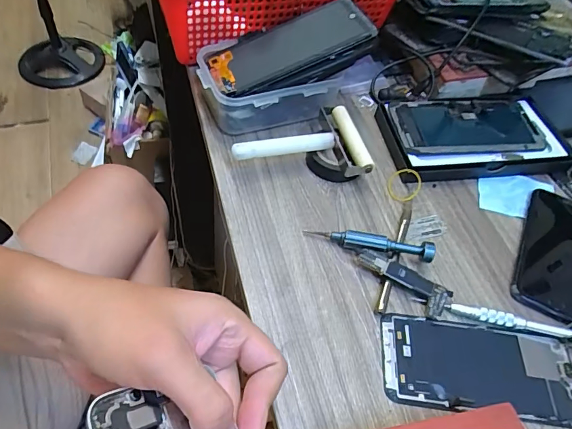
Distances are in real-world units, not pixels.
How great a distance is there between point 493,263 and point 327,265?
14.7 centimetres

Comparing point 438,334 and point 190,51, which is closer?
point 438,334

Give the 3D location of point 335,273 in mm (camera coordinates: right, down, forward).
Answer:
(41, 50, 351)

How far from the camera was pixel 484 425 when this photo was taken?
25.5 cm

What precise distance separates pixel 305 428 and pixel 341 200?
0.667 ft

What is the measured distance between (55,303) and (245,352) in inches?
4.37

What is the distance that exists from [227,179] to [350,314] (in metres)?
0.171

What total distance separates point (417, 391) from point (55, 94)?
66.58 inches

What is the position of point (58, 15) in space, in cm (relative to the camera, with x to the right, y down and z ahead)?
(-108.8, -94.3, 196.0)

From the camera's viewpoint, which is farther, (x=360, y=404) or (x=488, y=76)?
(x=488, y=76)

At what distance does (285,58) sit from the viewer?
0.404 metres

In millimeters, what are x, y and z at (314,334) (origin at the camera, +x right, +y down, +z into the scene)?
(21, 93, 316)

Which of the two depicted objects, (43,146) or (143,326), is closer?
(143,326)

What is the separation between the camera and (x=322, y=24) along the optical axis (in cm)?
42.2

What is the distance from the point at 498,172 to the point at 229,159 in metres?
0.264

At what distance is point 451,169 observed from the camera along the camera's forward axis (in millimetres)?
419

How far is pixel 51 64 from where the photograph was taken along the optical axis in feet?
5.284

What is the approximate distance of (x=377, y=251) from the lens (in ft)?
1.168

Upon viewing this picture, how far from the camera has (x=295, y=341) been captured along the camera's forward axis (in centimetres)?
31.2

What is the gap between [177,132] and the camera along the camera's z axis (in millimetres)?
887

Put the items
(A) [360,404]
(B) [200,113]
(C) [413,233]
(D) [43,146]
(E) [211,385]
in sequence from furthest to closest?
(D) [43,146]
(B) [200,113]
(C) [413,233]
(A) [360,404]
(E) [211,385]

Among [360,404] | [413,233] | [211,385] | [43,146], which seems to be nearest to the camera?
[211,385]

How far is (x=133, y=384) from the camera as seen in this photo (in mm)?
203
